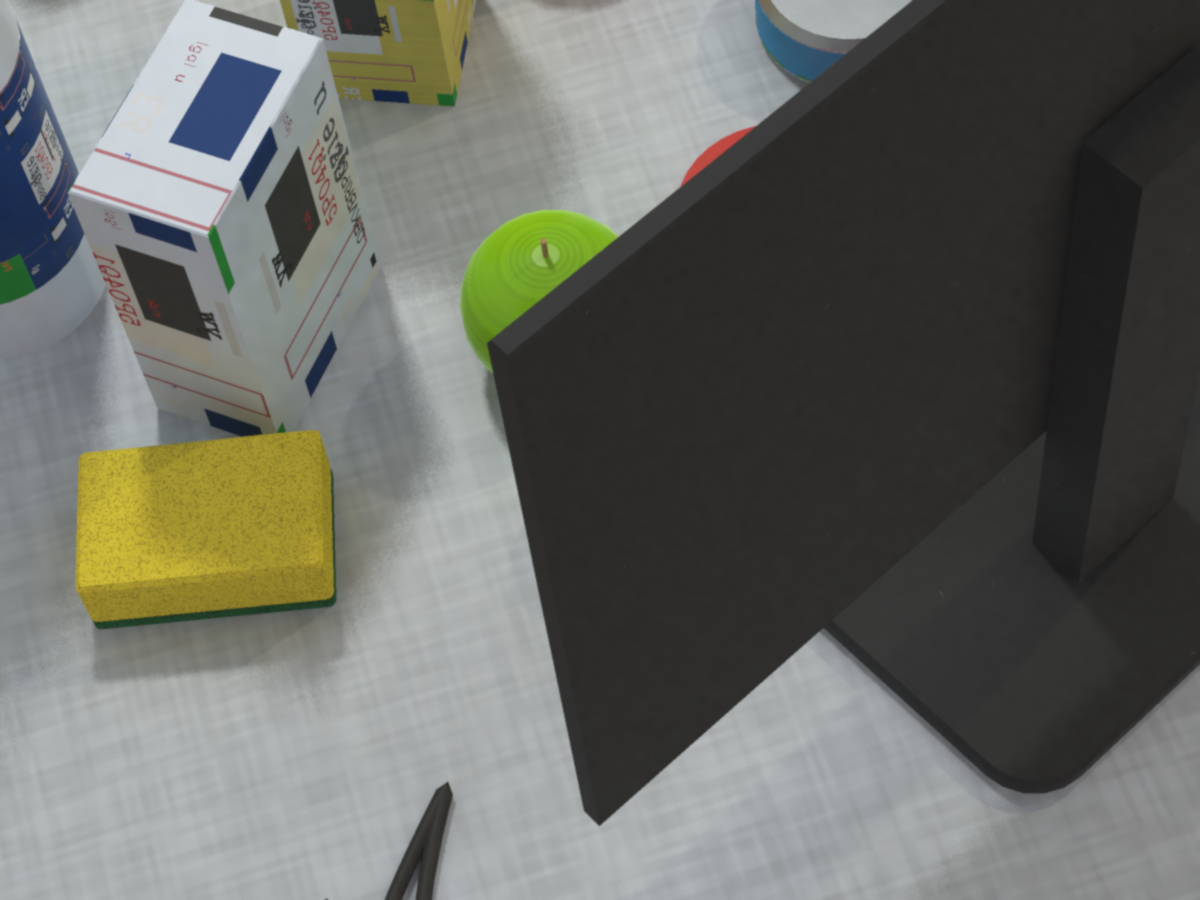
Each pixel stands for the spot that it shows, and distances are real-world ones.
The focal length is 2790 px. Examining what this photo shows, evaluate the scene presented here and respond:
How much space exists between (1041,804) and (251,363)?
353 millimetres

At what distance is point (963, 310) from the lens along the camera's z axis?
90.3 cm

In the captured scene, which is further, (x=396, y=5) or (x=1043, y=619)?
(x=396, y=5)

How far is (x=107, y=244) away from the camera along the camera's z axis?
1071 millimetres

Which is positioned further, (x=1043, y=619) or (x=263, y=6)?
(x=263, y=6)

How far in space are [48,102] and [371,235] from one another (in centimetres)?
14.7

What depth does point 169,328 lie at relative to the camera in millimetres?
1113

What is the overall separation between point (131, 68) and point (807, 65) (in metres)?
0.309

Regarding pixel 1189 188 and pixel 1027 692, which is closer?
pixel 1189 188

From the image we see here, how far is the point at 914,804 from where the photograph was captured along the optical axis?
1071 mm

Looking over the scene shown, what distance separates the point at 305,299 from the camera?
1141 mm

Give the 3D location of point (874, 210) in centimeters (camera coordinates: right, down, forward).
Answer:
(7.9, -6.9, 80.4)

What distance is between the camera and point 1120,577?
1.101 m

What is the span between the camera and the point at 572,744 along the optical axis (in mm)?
925

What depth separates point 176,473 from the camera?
3.699 feet

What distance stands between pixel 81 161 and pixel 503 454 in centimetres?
25.0

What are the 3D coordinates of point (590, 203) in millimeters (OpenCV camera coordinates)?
(-4, -108, 1221)
